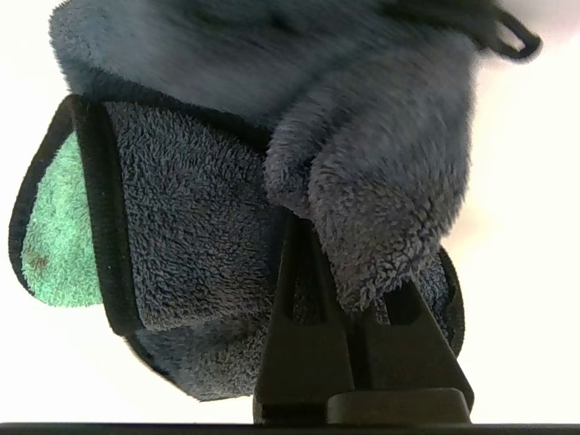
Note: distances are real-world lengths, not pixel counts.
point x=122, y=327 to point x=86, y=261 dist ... 2.6 centimeters
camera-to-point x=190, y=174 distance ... 11.8 centimeters
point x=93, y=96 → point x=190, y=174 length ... 3.9 centimeters
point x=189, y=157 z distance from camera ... 11.8 centimeters
